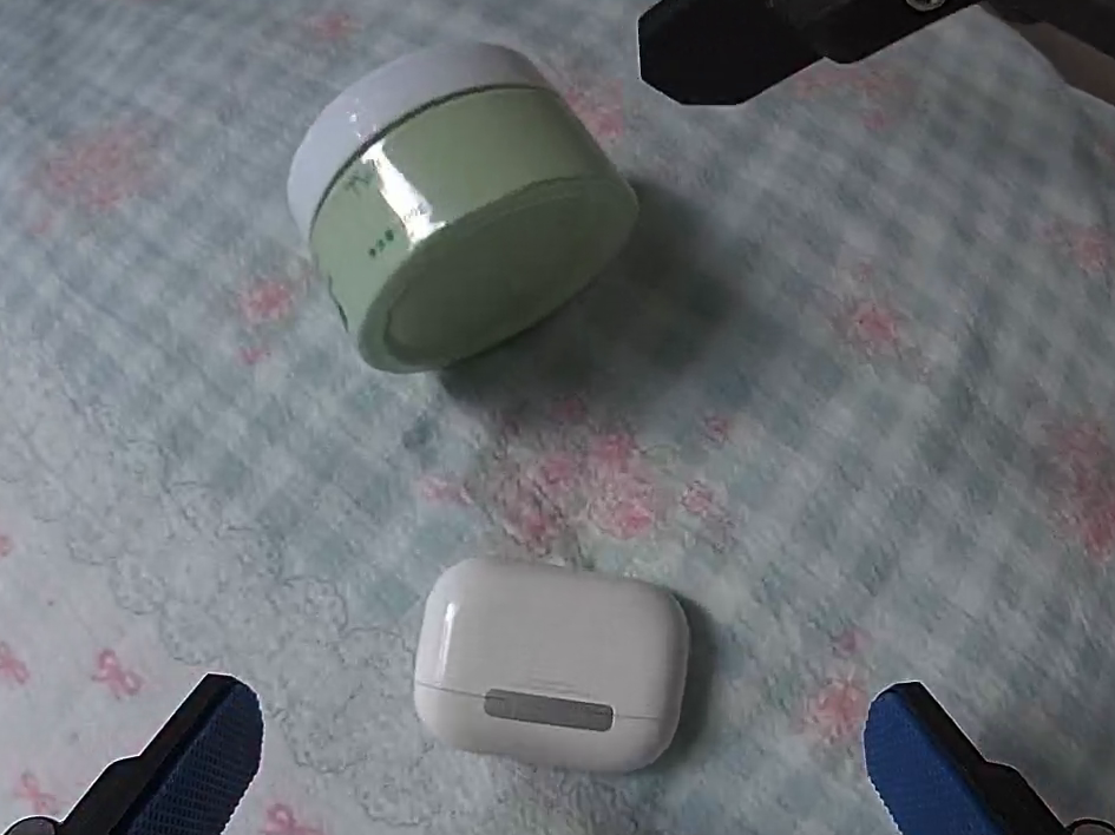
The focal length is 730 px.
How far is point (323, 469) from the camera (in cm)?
17.1
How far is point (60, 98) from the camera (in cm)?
20.2
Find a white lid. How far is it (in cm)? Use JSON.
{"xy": [432, 74], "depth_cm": 12.7}
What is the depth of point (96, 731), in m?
0.152
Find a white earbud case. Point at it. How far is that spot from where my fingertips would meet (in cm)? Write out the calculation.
Where the fingertips would meet: pixel (566, 670), depth ~ 13.1 cm
White earbud case: pixel (537, 665), depth ~ 14.6 cm
Ahead = object depth - fingertip depth = 14.6 - 13.1 = 1.5 cm
Right of the fingertips ~ -0.6 cm
Down from the fingertips ~ 0.3 cm
Distance = sqrt(ahead**2 + right**2 + down**2) = sqrt(1.5**2 + (-0.6)**2 + 0.3**2) = 1.6 cm
